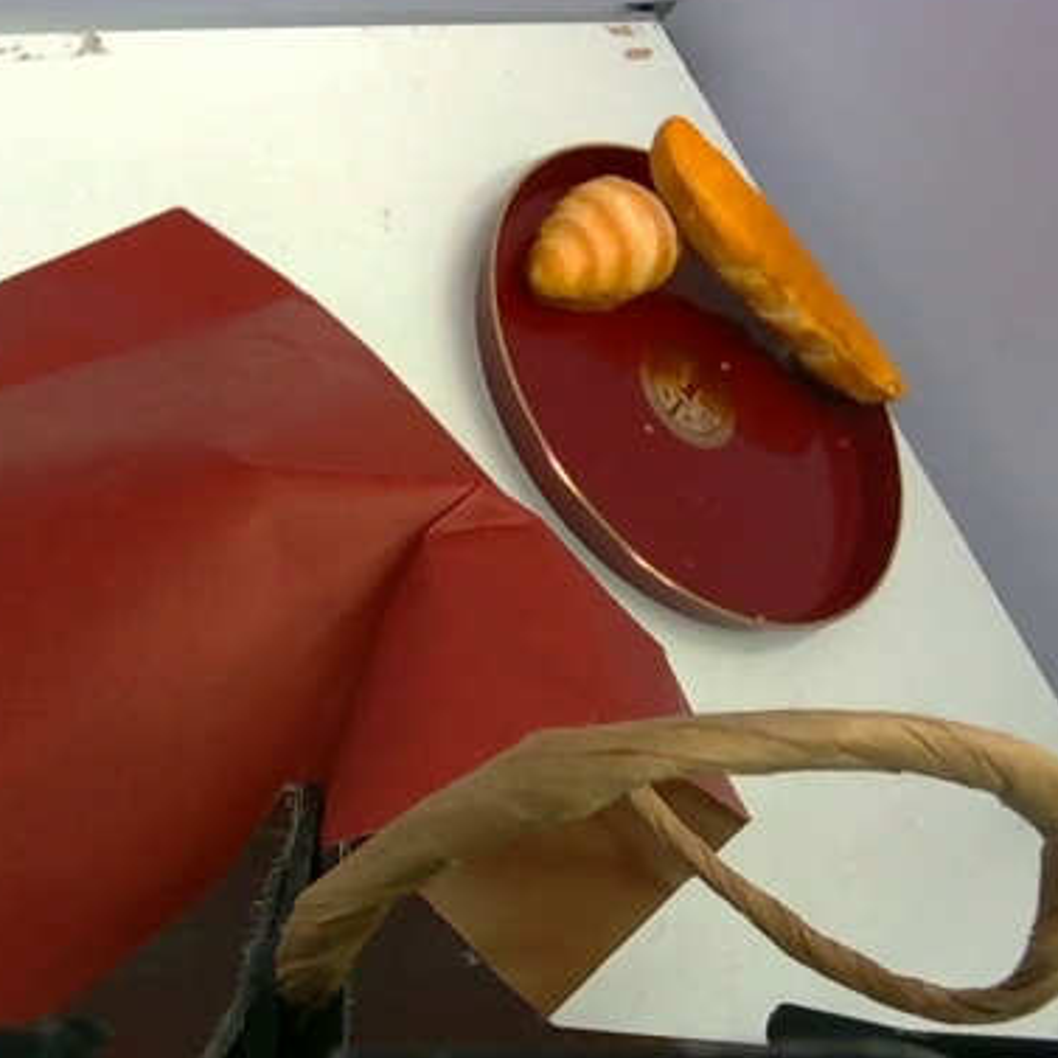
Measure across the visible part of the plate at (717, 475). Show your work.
True size ≈ 28.1 cm
Edge pixels: (498, 223), (854, 605)
Size in the image = √((854 - 498)² + (605 - 223)²) = 522 px
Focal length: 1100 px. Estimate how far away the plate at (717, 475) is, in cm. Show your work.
Distance from the camera = focal length × true size / size in the image = 1100 × 28.1 / 522 = 59.2 cm
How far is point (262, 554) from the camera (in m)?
0.171
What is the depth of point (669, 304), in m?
0.640
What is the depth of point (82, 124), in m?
0.477
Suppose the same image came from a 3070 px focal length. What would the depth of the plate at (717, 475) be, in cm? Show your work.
Distance from the camera = focal length × true size / size in the image = 3070 × 28.1 / 522 = 165.3 cm
